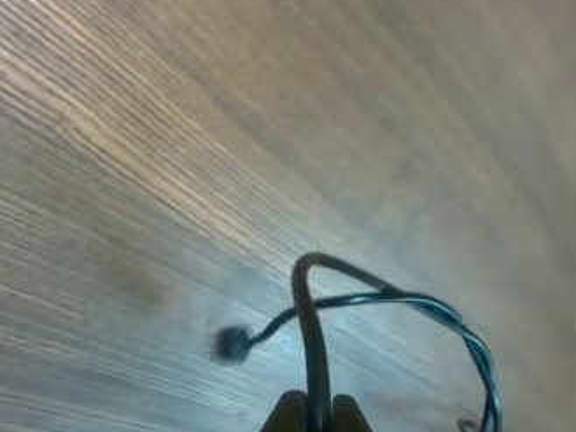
How far does the camera sit from the spot at pixel (65,294)? Answer in cm. 22.4 centimetres
Compute the depth of the spot at pixel (27,97) in camera coordinates. Answer in cm. 20.2 centimetres
Is it more than 10 centimetres from the camera to the spot at pixel (28,165)? Write 1 for yes and 0 for no. 1
distance camera the spot at pixel (358,189)
Answer in cm. 30.4 centimetres
What's the depth to the spot at pixel (2,30)? Answer in cm. 19.3 centimetres
